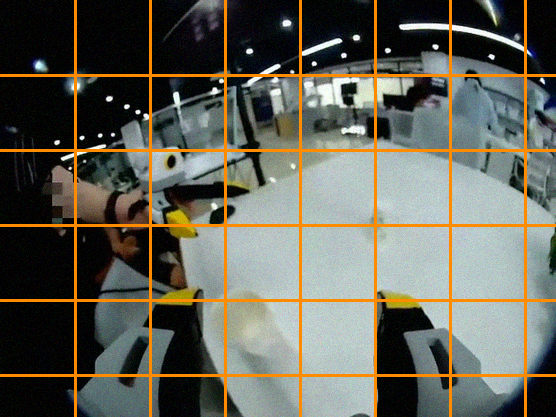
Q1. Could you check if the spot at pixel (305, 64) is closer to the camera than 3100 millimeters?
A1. No.

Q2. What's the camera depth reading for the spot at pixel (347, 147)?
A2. 3808 millimeters.

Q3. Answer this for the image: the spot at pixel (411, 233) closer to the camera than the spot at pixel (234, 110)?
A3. Yes.

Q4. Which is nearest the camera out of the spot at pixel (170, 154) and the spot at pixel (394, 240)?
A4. The spot at pixel (170, 154).

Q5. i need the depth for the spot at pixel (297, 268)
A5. 353 millimeters.

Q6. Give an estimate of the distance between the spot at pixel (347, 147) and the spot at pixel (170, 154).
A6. 4103 millimeters.

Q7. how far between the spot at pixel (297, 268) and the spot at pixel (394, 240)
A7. 222 millimeters.

